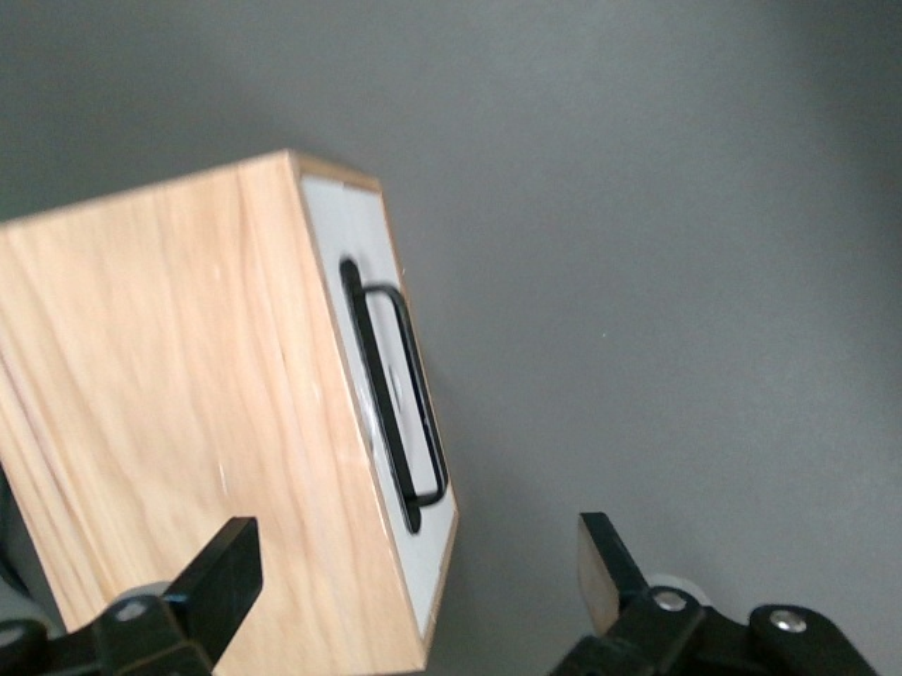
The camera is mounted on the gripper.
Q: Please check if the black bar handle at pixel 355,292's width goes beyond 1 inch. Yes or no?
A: yes
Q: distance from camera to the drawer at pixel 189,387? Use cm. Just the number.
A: 34.4
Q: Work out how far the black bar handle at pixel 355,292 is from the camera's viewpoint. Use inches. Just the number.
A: 14.4
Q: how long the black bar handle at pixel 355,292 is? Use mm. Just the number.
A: 163
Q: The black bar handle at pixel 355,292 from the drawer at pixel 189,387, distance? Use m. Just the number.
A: 0.121
